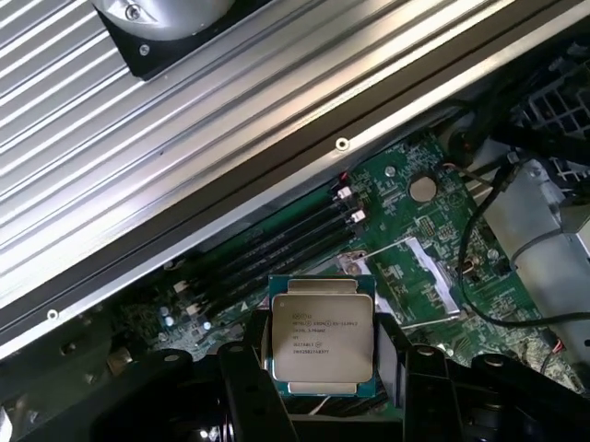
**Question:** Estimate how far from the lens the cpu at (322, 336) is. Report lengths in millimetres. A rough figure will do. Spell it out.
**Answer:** One hundred thirty-six millimetres.

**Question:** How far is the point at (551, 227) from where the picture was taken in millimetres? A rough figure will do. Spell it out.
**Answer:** Two hundred eighty-eight millimetres.

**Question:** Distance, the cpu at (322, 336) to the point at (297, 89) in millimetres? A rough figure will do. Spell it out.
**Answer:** Two hundred forty-one millimetres.

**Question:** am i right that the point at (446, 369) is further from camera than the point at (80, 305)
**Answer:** No.

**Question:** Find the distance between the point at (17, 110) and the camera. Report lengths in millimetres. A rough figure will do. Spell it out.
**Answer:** Three hundred forty millimetres.

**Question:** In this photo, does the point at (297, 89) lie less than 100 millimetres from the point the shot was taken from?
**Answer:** No.

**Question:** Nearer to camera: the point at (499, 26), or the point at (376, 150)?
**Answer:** The point at (499, 26).

